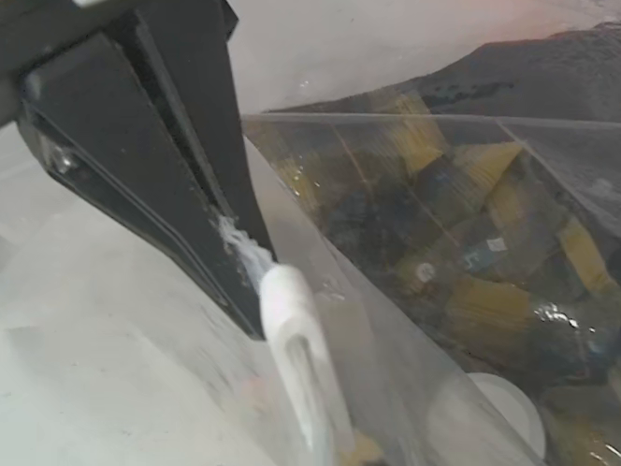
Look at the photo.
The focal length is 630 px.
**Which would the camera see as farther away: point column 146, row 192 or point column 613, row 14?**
point column 613, row 14

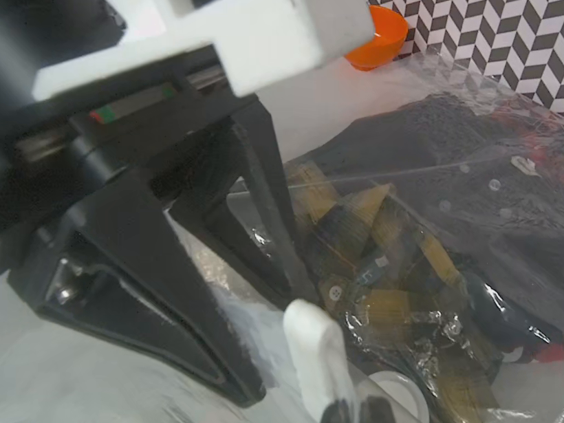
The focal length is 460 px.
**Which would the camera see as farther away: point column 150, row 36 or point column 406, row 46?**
point column 406, row 46

